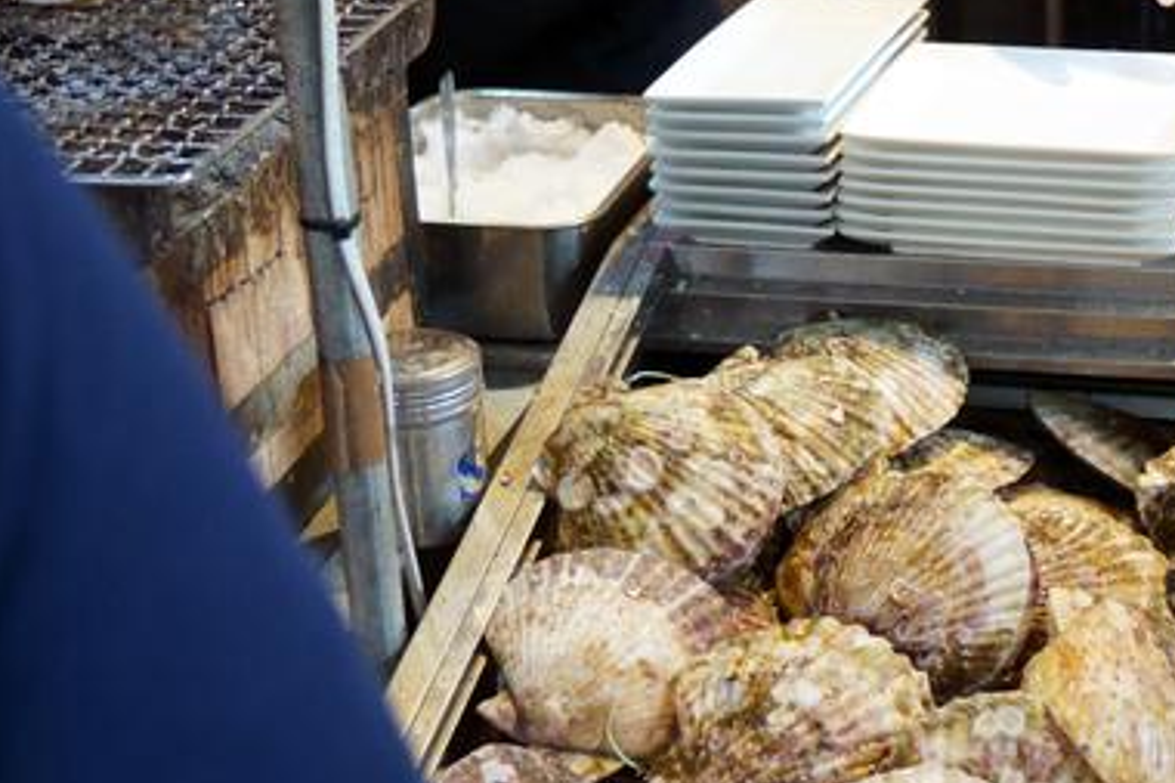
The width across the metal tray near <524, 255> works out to 0.15m.
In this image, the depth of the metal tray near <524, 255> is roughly 1.88m.
